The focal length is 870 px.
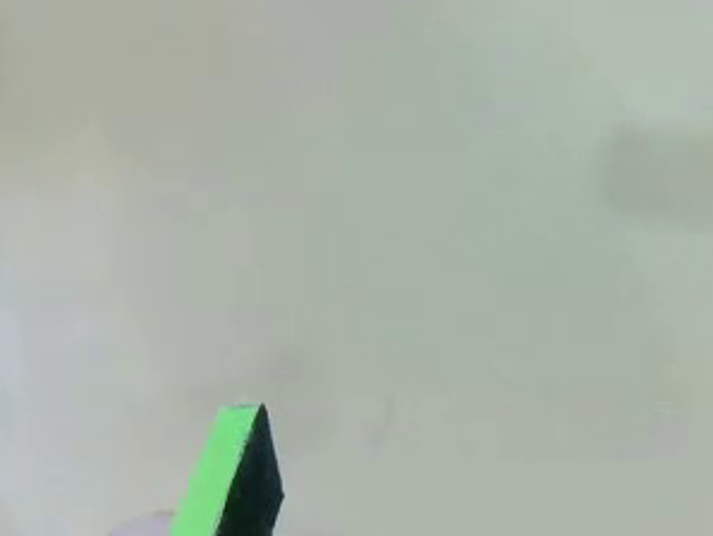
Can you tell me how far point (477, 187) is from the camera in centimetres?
36.4

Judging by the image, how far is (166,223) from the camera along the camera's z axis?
1.444 feet

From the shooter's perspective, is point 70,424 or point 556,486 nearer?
point 556,486

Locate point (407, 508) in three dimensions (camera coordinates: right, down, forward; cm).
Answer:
(2.3, 11.9, 41.9)

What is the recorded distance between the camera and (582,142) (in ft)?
1.11

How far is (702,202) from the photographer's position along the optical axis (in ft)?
1.06

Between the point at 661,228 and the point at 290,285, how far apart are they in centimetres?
17.5

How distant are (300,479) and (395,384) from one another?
83 millimetres

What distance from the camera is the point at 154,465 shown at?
1.596ft

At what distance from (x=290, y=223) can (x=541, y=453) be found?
0.16m

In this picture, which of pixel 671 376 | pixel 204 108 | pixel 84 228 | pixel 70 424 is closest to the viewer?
pixel 671 376

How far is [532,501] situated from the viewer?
0.39m

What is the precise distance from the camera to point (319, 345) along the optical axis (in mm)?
417

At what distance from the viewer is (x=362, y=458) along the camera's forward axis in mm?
422

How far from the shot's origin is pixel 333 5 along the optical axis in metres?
0.37

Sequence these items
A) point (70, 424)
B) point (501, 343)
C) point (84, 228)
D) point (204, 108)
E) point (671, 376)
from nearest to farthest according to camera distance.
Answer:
point (671, 376)
point (501, 343)
point (204, 108)
point (84, 228)
point (70, 424)

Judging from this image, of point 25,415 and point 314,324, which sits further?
point 25,415

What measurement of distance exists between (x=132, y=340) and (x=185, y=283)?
5.5 cm

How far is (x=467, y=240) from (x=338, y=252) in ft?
0.21

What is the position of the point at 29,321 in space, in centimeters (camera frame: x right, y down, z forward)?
(-19.8, 3.6, 50.4)

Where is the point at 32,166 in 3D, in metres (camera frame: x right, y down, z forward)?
(-0.187, -0.054, 0.475)

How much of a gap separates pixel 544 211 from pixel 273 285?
138 millimetres

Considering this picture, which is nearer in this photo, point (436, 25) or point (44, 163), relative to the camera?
point (436, 25)
